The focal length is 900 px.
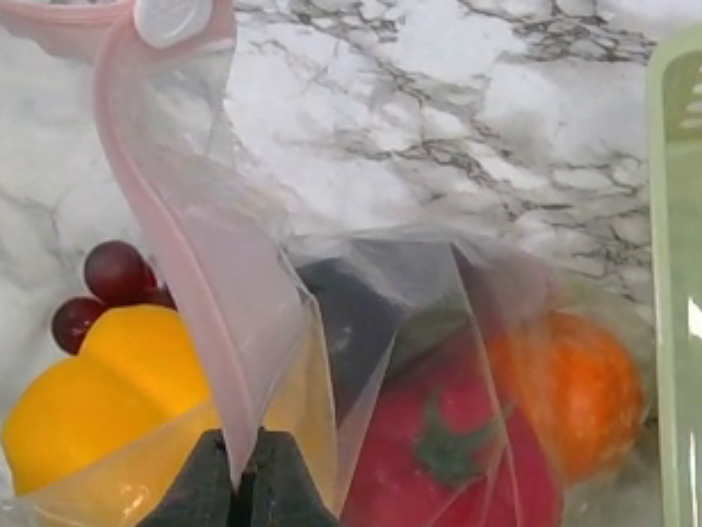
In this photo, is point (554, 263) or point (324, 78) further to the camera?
point (324, 78)

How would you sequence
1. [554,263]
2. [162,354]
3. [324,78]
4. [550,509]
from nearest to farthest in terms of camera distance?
1. [162,354]
2. [550,509]
3. [554,263]
4. [324,78]

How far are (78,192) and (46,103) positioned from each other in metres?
0.054

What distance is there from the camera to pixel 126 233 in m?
0.440

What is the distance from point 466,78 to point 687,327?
0.147m

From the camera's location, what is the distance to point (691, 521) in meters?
0.360

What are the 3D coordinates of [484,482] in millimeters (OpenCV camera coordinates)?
(37, 62, 251)

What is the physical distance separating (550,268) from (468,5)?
0.131 meters

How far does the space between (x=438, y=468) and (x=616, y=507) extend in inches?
6.13

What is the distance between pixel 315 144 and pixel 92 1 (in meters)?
0.151

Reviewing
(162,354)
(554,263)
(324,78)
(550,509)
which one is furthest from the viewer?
(324,78)

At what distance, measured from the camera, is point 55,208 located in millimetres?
452

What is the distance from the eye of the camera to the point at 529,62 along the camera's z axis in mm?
417

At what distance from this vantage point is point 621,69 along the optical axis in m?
0.407

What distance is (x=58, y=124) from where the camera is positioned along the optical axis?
46.3 centimetres

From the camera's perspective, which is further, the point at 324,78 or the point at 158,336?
the point at 324,78

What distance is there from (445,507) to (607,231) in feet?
0.618

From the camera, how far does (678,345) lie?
0.376 metres

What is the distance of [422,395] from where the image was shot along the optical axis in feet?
0.812

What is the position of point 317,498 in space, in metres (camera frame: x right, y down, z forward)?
(-0.004, 0.029, 0.108)

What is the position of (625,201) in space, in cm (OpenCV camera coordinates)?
(11.7, -2.6, 39.5)

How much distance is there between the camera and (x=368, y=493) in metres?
0.237
